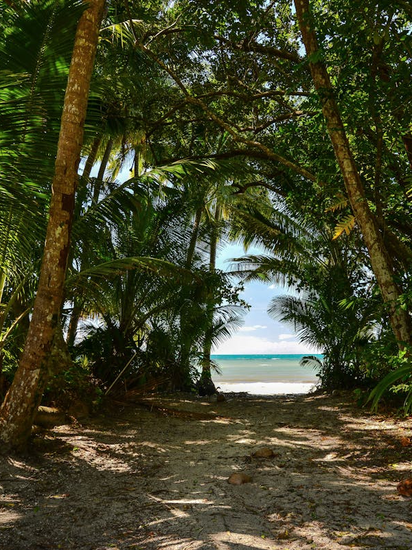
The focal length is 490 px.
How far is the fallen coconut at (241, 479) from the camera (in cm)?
391.4
